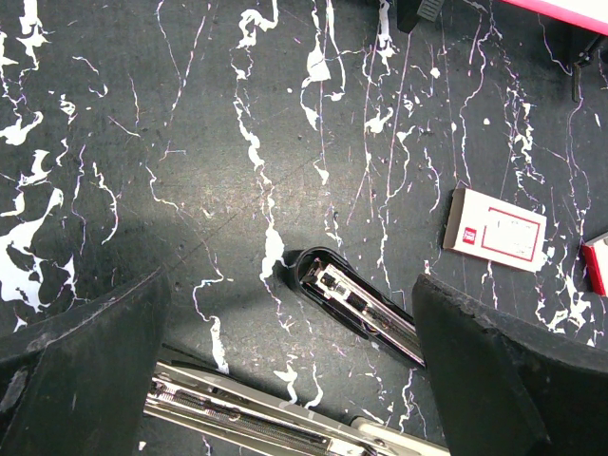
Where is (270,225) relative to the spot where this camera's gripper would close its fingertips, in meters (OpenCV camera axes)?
(-0.013, -0.020, 0.078)

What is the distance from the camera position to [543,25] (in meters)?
0.29

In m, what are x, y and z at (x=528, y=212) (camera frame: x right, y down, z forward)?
(0.147, -0.010, 0.271)

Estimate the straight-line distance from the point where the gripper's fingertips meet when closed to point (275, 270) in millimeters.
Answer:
80

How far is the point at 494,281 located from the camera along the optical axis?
0.905 feet

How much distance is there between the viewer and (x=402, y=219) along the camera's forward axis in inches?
10.00

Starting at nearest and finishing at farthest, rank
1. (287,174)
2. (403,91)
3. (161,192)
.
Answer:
(161,192) → (287,174) → (403,91)

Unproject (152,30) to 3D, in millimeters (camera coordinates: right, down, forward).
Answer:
(-78, -101, 209)

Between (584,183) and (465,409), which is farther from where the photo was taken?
(584,183)

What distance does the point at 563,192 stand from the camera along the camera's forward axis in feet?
0.97

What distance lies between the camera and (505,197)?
0.918 ft

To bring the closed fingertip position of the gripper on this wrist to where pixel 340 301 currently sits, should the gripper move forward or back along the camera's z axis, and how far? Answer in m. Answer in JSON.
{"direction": "forward", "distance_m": 0.060}

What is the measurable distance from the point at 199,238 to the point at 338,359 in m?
0.11

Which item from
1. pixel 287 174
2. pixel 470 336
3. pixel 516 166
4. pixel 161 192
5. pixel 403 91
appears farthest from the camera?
pixel 516 166

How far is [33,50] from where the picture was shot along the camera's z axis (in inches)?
7.54

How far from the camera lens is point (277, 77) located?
0.23 metres

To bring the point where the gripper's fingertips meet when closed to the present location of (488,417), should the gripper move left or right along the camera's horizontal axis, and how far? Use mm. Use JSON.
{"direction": "right", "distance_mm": 47}

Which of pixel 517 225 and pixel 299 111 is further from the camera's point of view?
pixel 517 225

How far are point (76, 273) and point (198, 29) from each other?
0.458 feet

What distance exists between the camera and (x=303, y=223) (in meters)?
0.23

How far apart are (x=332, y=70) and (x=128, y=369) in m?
0.19

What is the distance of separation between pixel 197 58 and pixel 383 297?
6.31 inches

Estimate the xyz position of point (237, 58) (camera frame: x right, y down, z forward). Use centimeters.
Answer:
(-3.6, -9.2, 22.3)

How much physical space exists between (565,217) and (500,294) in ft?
0.26

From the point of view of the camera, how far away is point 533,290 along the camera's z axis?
11.28 inches

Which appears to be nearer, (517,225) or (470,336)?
(470,336)

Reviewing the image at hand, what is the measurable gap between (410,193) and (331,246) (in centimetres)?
6.2
